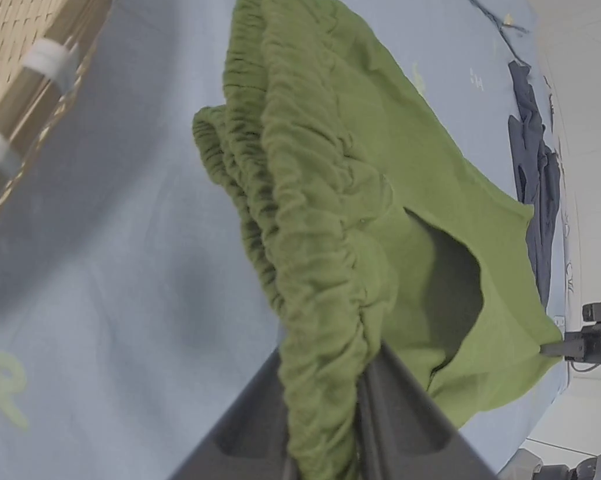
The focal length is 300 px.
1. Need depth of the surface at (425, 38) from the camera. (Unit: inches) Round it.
12in
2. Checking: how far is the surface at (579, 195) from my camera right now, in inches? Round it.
29in
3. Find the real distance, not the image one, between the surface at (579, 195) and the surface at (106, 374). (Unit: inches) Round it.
47in
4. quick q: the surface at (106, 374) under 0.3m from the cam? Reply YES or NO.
YES
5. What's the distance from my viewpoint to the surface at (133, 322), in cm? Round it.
14cm
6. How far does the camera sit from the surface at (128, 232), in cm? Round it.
14cm
